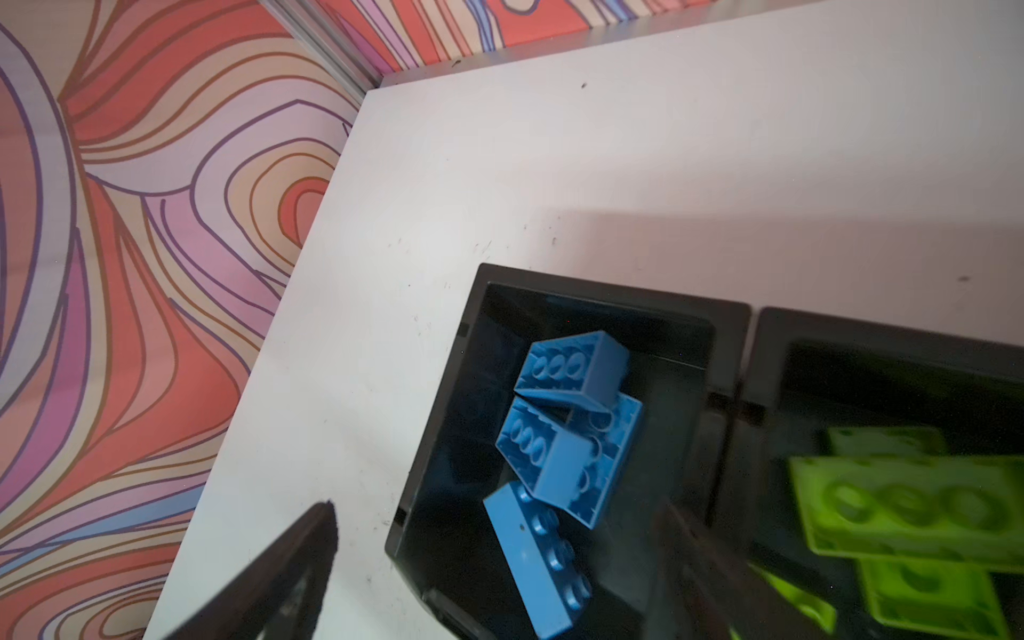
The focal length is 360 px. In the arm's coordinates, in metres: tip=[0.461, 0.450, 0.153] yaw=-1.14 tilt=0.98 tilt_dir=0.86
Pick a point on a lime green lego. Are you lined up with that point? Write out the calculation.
Lime green lego: pixel (880, 508)
Where the gripper would land if lowered vertically: (599, 500)
Error right in the image: about 0.102 m
Error up in the image: about 0.000 m
Image right, in the arm's axes = (cos(yaw), sin(yaw)) = (cos(-1.14), sin(-1.14)) = (0.418, -0.909)
Image up, in the arm's axes = (-sin(yaw), cos(yaw)) = (0.909, 0.418)
Move = error right * image right + error up * image up = 0.102 * (0.418, -0.909) + 0.000 * (0.909, 0.418) = (0.043, -0.093) m
New position = tip + move = (0.461, 0.450) + (0.043, -0.093) = (0.504, 0.357) m
Length of the move = sqrt(0.043^2 + (-0.093)^2) = 0.102 m
Lined up (within 0.02 m)? 0.102 >= 0.02, so no
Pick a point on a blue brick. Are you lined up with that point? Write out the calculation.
Blue brick: pixel (552, 588)
Where the gripper would land if lowered vertically: (599, 500)
Error right in the image: about -0.024 m
Error up in the image: about -0.035 m
Image right, in the arm's axes = (cos(yaw), sin(yaw)) = (cos(-1.14), sin(-1.14)) = (0.418, -0.909)
Image up, in the arm's axes = (-sin(yaw), cos(yaw)) = (0.909, 0.418)
Move = error right * image right + error up * image up = -0.024 * (0.418, -0.909) + (-0.035) * (0.909, 0.418) = (-0.042, 0.007) m
New position = tip + move = (0.461, 0.450) + (-0.042, 0.007) = (0.419, 0.457) m
Length of the move = sqrt((-0.042)^2 + 0.007^2) = 0.043 m
Lined up (within 0.02 m)? 0.043 >= 0.02, so no
